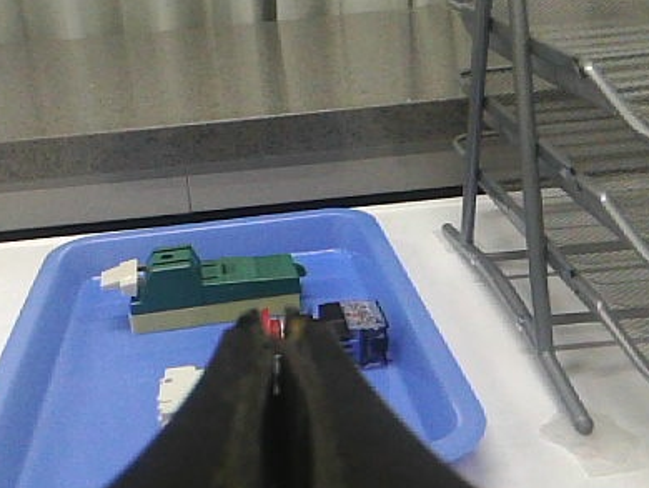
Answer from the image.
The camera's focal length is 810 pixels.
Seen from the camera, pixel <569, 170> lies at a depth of 0.428 m.
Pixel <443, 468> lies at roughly 0.080 m from the camera.
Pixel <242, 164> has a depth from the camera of 0.745 m.
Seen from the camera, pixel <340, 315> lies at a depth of 0.512 m.
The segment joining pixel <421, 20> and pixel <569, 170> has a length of 0.787 m.
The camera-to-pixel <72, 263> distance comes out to 0.635 m.
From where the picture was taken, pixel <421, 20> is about 1.162 m away.
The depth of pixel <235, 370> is 0.104 m.
